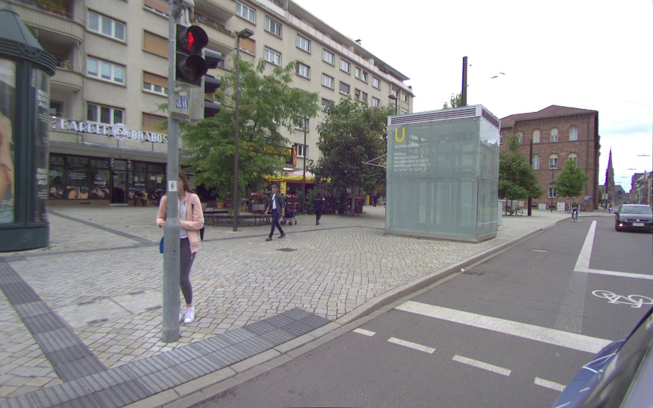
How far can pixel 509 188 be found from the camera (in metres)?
32.5

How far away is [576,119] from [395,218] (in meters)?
64.2

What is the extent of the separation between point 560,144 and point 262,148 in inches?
2529

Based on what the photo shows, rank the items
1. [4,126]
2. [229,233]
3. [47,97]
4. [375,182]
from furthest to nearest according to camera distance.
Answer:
[375,182], [229,233], [47,97], [4,126]

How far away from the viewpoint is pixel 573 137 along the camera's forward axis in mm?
60191

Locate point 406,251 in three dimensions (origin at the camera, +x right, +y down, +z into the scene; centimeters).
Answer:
(226, 133, 906)

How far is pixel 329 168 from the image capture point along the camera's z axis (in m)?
24.0

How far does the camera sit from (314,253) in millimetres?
8720

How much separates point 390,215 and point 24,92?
1108 cm

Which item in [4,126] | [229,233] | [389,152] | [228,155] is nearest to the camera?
[4,126]

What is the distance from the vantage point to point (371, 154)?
72.0 feet

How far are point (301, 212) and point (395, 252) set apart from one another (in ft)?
44.9

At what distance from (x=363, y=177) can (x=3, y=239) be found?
16.8 meters

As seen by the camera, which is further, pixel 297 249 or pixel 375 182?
pixel 375 182

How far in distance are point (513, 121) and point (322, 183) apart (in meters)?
55.3

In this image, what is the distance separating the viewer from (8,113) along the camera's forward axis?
7.25 meters

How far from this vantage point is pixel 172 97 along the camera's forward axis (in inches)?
134

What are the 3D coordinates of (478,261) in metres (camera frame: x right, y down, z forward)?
(3.94, 1.49, 8.48)

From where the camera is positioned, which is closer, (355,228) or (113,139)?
(355,228)

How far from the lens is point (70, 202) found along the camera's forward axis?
66.9ft

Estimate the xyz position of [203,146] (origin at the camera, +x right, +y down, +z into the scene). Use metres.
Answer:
(-4.84, -2.11, 13.82)

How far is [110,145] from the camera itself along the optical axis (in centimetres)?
2197

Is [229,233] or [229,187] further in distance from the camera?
[229,187]
